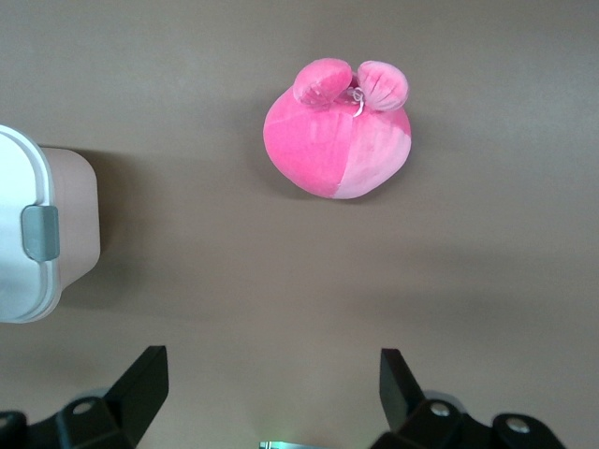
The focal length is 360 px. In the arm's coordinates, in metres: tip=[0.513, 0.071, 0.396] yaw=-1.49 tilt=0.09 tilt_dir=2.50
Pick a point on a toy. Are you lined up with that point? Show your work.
Toy: at (339, 130)
Spot straight below the gripper: (308, 216)
Offset right in the picture ~ 0.040 m
Offset up in the picture ~ 0.117 m
Picture right, in the arm's axes = (cos(yaw), sin(yaw)) = (cos(-1.49), sin(-1.49)) = (0.081, -0.997)
Picture up, in the arm's axes = (-sin(yaw), cos(yaw)) = (0.997, 0.081)
Move = offset right * picture right + offset up * picture up = 0.040 * (0.081, -0.997) + 0.117 * (0.997, 0.081) = (0.120, -0.030) m
Target = tip + move = (0.513, 0.071) + (0.120, -0.030) = (0.633, 0.041) m
Distance to move = sqrt(0.120**2 + (-0.030)**2) = 0.124 m
Lined up (within 0.02 m)? 0.124 >= 0.02, so no
